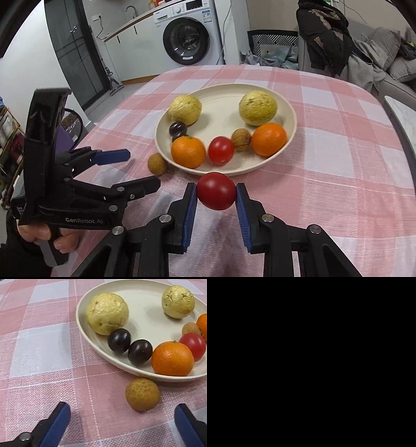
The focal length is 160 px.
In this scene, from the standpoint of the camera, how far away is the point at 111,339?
0.494 ft

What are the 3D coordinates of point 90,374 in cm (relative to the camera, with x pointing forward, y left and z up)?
(15.6, 1.3, -1.2)

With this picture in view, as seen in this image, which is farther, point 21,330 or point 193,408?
point 21,330

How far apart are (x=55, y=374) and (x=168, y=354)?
4.28 inches

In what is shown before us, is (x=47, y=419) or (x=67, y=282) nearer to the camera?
(x=47, y=419)

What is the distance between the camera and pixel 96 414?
0.131 meters

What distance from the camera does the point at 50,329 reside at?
0.647 feet

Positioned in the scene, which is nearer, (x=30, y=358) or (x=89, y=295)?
(x=30, y=358)

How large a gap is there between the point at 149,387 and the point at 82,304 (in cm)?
13.2

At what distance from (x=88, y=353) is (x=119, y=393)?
0.188ft

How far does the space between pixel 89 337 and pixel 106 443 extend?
0.104m

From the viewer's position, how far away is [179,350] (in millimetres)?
124

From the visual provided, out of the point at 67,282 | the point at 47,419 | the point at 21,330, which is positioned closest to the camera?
the point at 47,419

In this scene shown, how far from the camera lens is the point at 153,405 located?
11.8 centimetres

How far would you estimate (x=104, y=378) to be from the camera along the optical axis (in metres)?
0.153

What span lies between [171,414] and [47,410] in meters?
0.111

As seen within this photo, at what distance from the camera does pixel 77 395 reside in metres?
0.142

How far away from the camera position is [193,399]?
0.137 m

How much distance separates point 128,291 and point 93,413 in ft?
0.655

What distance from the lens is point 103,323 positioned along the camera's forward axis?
0.153m

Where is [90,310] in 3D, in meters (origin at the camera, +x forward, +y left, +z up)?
(0.156, 0.014, 0.053)

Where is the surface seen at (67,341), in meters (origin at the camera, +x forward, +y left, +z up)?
(0.184, 0.043, 0.025)

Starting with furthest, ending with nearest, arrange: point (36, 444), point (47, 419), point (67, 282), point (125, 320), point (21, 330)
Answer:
point (67, 282)
point (21, 330)
point (125, 320)
point (47, 419)
point (36, 444)
